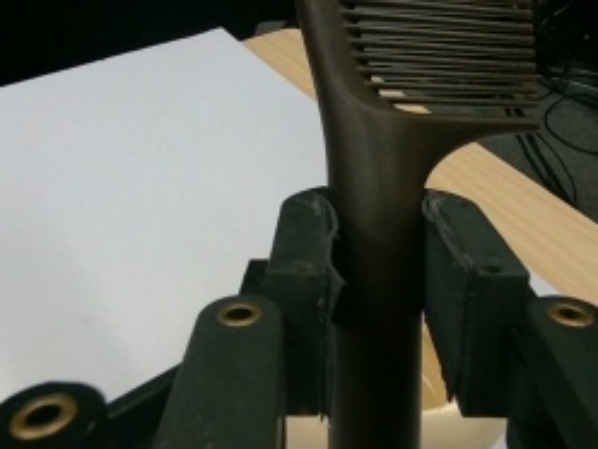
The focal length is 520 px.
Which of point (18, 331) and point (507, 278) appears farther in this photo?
point (18, 331)

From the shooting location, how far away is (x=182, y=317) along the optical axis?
11.40 inches

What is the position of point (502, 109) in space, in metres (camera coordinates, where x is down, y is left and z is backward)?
(-0.019, -0.035, -0.086)

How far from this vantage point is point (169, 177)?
366 mm

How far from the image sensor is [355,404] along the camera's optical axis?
86 mm

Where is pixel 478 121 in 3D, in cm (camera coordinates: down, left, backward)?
(-1.7, -2.9, -8.3)

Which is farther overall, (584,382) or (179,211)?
(179,211)

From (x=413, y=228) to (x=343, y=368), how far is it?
0.087ft

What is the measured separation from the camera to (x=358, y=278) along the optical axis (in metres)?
0.09

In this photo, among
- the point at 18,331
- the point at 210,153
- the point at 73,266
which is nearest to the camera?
the point at 18,331

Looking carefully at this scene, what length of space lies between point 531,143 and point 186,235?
53.67 inches

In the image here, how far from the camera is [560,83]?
1.67m

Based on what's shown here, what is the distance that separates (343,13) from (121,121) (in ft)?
1.17

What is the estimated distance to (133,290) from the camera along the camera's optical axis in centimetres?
30.0

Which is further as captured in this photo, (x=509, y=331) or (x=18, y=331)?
(x=18, y=331)

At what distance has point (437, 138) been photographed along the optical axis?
0.270 feet

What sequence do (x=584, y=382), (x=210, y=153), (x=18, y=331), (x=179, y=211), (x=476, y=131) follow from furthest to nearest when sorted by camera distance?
(x=210, y=153), (x=179, y=211), (x=18, y=331), (x=476, y=131), (x=584, y=382)

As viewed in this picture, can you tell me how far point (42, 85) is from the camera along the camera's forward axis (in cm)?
43.4

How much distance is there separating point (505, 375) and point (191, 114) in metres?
0.38

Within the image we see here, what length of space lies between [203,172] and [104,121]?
9.8cm

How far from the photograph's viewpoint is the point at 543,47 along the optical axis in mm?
1708

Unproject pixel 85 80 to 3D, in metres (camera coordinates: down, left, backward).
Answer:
(-0.120, 0.177, -0.443)

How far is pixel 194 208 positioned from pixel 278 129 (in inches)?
4.06
